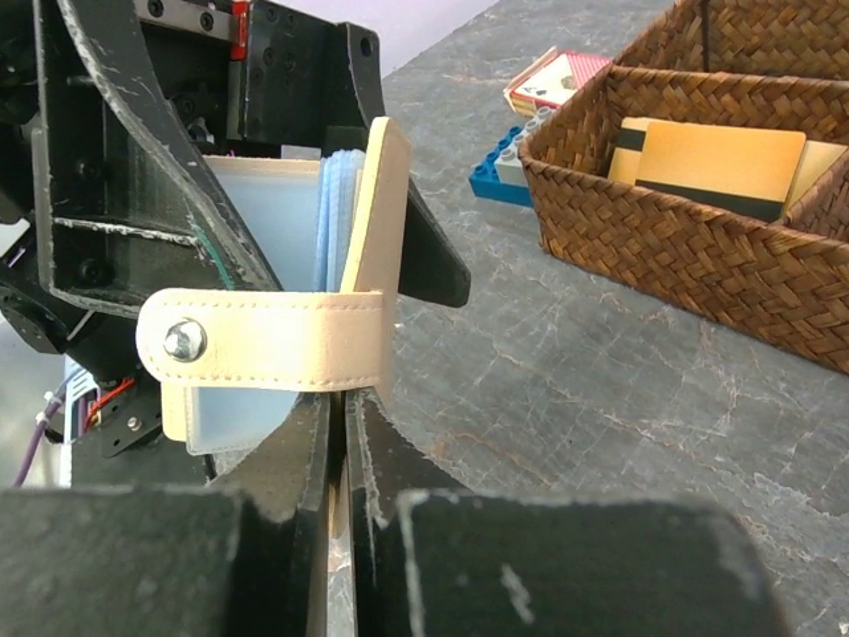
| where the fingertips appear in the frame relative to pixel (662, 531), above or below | Above. |
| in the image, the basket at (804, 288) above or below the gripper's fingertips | Above. |
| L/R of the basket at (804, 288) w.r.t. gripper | Right. |
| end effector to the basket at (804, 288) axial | 8cm. |
